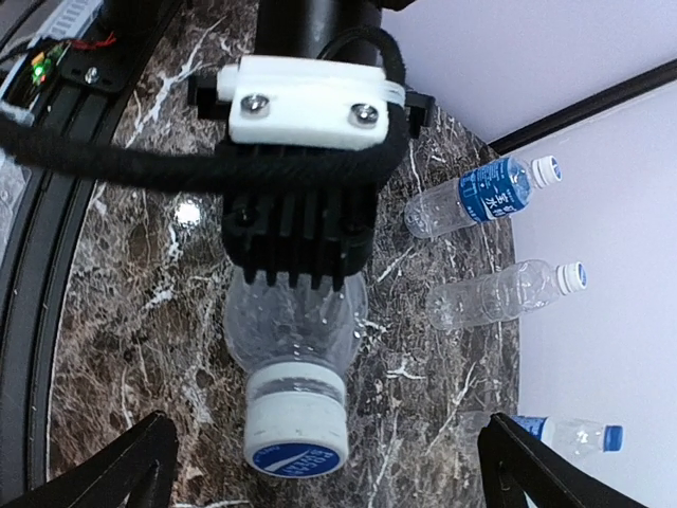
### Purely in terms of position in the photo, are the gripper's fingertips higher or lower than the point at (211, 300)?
lower

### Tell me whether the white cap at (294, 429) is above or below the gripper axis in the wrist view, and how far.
0.011 metres up

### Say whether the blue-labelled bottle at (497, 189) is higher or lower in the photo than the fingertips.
higher

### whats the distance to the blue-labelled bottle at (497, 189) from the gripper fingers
0.348 metres

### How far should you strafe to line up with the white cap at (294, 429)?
0.009 metres to the left

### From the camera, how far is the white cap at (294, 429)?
0.084 metres

